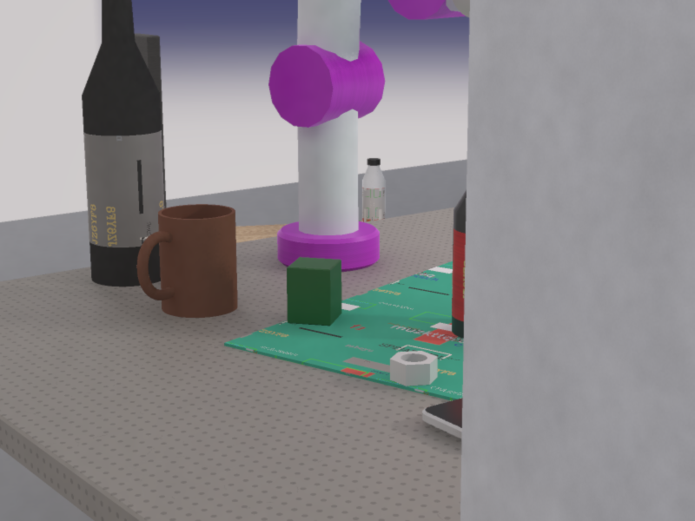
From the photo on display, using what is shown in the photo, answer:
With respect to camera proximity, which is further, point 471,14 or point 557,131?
point 471,14

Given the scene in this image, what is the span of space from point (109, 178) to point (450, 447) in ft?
1.732

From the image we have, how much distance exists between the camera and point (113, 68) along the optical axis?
1217mm

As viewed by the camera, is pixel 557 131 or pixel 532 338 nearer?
pixel 557 131

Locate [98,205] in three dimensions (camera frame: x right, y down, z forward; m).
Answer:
(-0.244, -0.054, 1.243)

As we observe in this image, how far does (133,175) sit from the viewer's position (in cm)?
123.3

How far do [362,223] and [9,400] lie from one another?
1.737ft

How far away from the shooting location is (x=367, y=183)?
9.371 ft

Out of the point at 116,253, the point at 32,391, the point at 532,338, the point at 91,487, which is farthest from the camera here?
the point at 116,253

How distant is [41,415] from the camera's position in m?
0.910

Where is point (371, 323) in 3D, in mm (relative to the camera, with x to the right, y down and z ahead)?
(21, 56, 1121)

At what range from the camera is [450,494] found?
77.5 centimetres

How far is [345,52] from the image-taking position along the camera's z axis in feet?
4.194

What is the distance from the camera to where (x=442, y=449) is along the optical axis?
2.773 ft

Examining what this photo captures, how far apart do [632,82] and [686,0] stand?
0.148ft

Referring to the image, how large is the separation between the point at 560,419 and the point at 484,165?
5.12 inches

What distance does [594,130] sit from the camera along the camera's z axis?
1.688ft

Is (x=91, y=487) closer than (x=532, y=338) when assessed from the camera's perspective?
No

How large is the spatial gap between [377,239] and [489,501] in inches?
27.96

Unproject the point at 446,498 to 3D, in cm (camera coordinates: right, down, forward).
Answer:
(6.0, 14.4, 76.9)

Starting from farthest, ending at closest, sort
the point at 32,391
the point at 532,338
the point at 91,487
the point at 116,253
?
the point at 116,253, the point at 32,391, the point at 91,487, the point at 532,338

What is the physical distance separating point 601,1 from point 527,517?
246 mm

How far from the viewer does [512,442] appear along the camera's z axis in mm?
609
